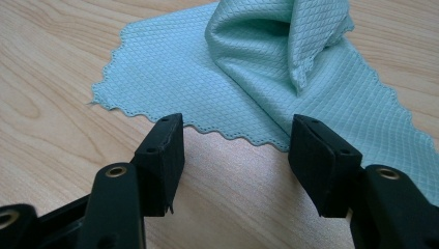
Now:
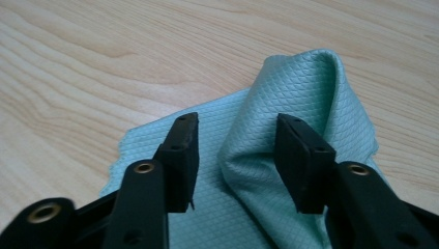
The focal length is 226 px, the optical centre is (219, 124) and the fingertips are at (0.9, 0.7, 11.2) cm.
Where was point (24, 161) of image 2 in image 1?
[39, 50]
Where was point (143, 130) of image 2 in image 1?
[142, 23]
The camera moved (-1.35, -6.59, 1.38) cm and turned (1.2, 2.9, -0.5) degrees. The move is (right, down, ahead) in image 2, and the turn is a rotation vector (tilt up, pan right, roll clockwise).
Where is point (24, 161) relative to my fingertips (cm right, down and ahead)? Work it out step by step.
Same point in image 1: (39, 50)
Lens distortion: small
With the camera's turn undone = (39, 50) rotated by (-1.2, -2.9, 0.5) degrees = (22, 50)
Shift in y = 50 - 161 = -111 px
Pixels from centre = 50 - 124 = -74 px
Depth = (focal length * move down - pixels from centre * move ahead) / shift = (226 * (-6.59) - (-74) * 1.38) / (-111) = (-1489.34 - (-102.12)) / (-111) = -1387.22 / (-111) = 12.5 cm
Right of the camera = (x - centre x) * depth / focal length = (24 - 219) * 12.5 / 226 = -10.8 cm
Down from the camera = (y - centre y) * depth / focal length = (161 - 124) * 12.5 / 226 = 2.0 cm
Offset = (right, down, depth) - fingertips = (-10.8, 2.0, 12.5) - (0.9, 0.7, 11.2) = (-11.7, 1.3, 1.3) cm
Would the fingertips close on that exact spot? no
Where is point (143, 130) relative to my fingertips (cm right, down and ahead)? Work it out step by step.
Same point in image 1: (142, 23)
Lens distortion: small
With the camera's turn undone = (142, 23) rotated by (-1.2, -2.9, 0.5) degrees = (131, 26)
Shift in y = 26 - 130 = -104 px
Pixels from centre = 26 - 124 = -98 px
Depth = (focal length * move down - pixels from centre * move ahead) / shift = (226 * (-6.59) - (-98) * 1.38) / (-104) = (-1489.34 - (-135.24)) / (-104) = -1354.1 / (-104) = 13.0 cm
Right of the camera = (x - centre x) * depth / focal length = (143 - 219) * 13.0 / 226 = -4.4 cm
Down from the camera = (y - centre y) * depth / focal length = (130 - 124) * 13.0 / 226 = 0.3 cm
Offset = (right, down, depth) - fingertips = (-4.4, 0.3, 13.0) - (0.9, 0.7, 11.2) = (-5.3, -0.4, 1.8) cm
Would the fingertips close on that exact spot? no
